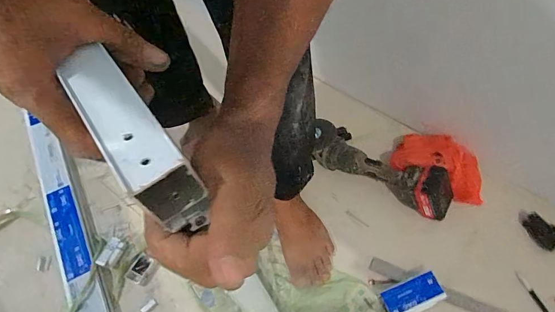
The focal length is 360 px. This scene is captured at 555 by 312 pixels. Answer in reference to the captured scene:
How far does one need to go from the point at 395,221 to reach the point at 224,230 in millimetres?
660

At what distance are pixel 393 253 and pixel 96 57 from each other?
660 millimetres

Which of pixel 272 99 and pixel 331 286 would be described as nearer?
pixel 272 99

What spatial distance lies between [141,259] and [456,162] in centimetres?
71.9

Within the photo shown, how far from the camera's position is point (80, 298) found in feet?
2.479

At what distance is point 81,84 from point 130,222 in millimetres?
681

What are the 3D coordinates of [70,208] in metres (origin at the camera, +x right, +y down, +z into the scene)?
(-0.463, 0.124, 0.897)

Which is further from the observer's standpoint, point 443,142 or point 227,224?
point 443,142

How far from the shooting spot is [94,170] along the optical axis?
95.9 cm

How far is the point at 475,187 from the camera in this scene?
0.716m

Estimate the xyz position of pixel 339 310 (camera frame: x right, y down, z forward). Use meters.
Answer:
(0.124, 0.305, 0.679)

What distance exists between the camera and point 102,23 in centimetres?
28.0

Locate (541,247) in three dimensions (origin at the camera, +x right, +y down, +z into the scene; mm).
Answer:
(566, 196, 677)

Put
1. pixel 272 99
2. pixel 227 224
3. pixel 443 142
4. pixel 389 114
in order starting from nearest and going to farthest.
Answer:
pixel 227 224
pixel 272 99
pixel 443 142
pixel 389 114

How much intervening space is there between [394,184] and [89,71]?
2.122ft

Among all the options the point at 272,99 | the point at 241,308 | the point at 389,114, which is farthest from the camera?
the point at 389,114

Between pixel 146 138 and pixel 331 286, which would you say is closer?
pixel 146 138

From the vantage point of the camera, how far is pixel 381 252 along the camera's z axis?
741mm

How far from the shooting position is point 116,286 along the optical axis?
0.793 m

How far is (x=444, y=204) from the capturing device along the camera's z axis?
0.714 metres

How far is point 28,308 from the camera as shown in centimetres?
80.0

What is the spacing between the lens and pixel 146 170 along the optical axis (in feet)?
0.696

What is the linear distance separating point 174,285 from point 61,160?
448 millimetres
